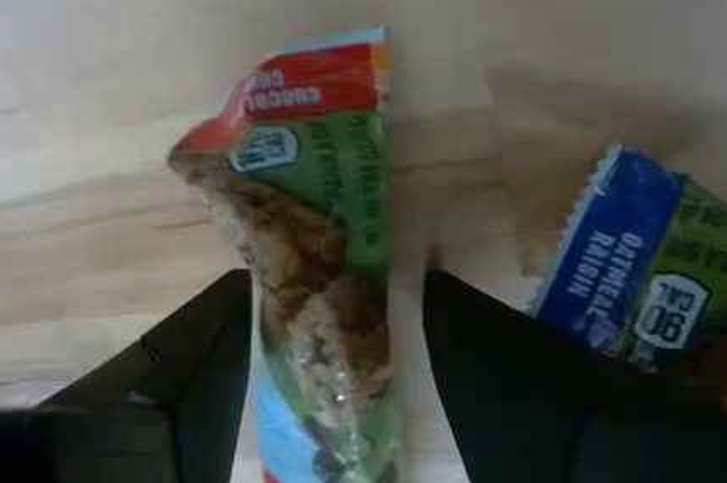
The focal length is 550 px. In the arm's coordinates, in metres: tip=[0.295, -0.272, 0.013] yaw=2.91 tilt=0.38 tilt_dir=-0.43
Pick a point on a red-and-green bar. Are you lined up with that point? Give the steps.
Red-and-green bar: pixel (319, 245)
Where the gripper would land: (340, 294)
Offset right in the picture ~ 0.000 m
Offset up in the picture ~ 0.014 m
Picture right, in the arm's axes = (cos(yaw), sin(yaw)) = (cos(2.91), sin(2.91)) = (-0.973, 0.230)
Picture up, in the arm's axes = (-sin(yaw), cos(yaw)) = (-0.230, -0.973)
Move = offset right * picture right + offset up * picture up = 0.000 * (-0.973, 0.230) + 0.014 * (-0.230, -0.973) = (-0.003, -0.014) m
New position = tip + move = (0.295, -0.272) + (-0.003, -0.014) = (0.292, -0.286) m
Distance to move = sqrt((-0.003)**2 + (-0.014)**2) = 0.014 m
Lined up (within 0.02 m)? 0.014 < 0.02, so yes
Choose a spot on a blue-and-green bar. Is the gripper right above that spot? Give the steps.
Blue-and-green bar: pixel (659, 286)
Where the gripper would land: (340, 294)
Offset right in the picture ~ 0.051 m
Offset up in the picture ~ 0.013 m
Picture right, in the arm's axes = (cos(yaw), sin(yaw)) = (cos(2.91), sin(2.91)) = (-0.973, 0.230)
Picture up, in the arm's axes = (-sin(yaw), cos(yaw)) = (-0.230, -0.973)
Move = offset right * picture right + offset up * picture up = 0.051 * (-0.973, 0.230) + 0.013 * (-0.230, -0.973) = (-0.053, -0.001) m
New position = tip + move = (0.295, -0.272) + (-0.053, -0.001) = (0.242, -0.273) m
Distance to move = sqrt((-0.053)**2 + (-0.001)**2) = 0.053 m
Lined up (within 0.02 m)? 0.053 >= 0.02, so no
